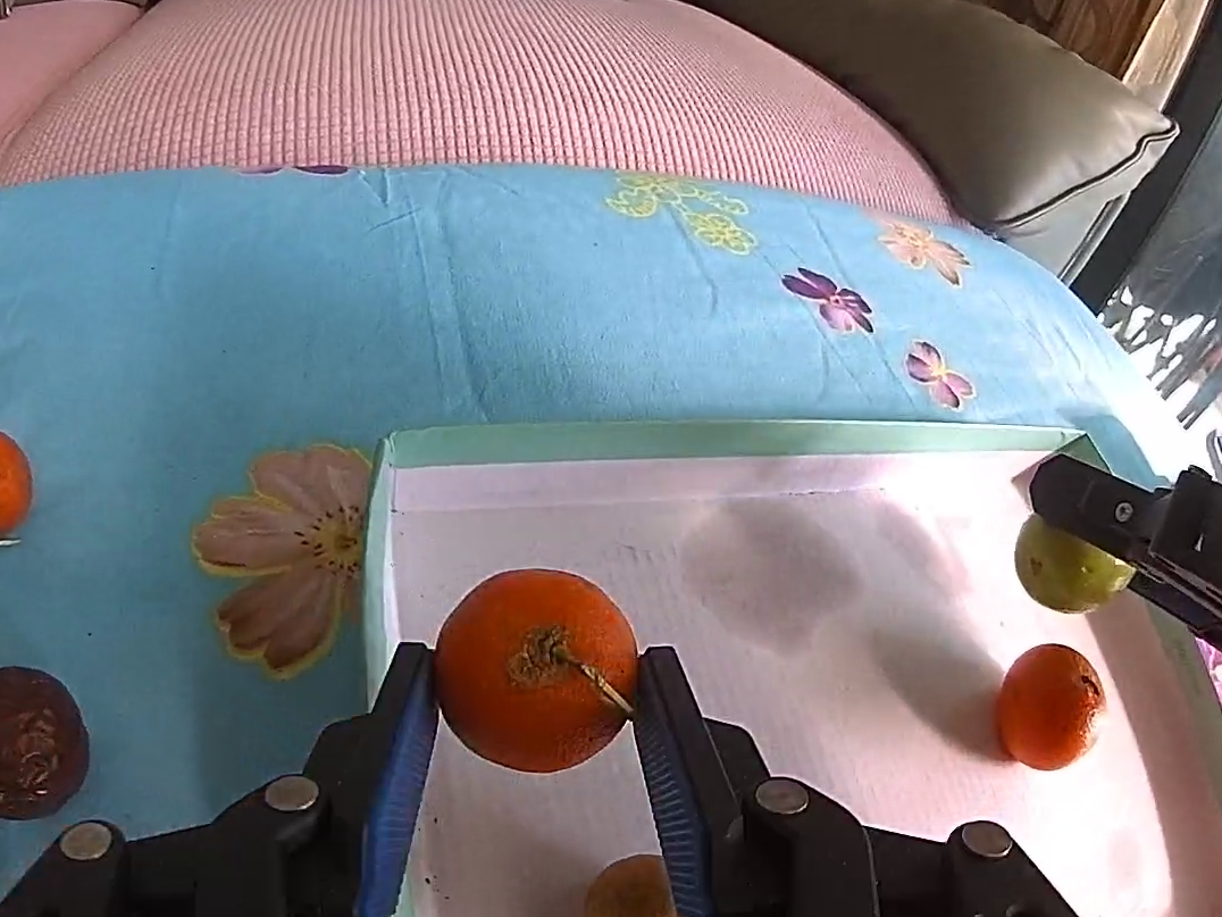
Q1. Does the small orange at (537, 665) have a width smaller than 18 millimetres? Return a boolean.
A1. false

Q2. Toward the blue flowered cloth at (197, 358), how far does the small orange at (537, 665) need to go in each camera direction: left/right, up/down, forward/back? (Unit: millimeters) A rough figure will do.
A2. left 113 millimetres, then up 69 millimetres, then forward 109 millimetres

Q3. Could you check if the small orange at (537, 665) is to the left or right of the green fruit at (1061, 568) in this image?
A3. left

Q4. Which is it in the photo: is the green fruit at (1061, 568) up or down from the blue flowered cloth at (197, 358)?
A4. down

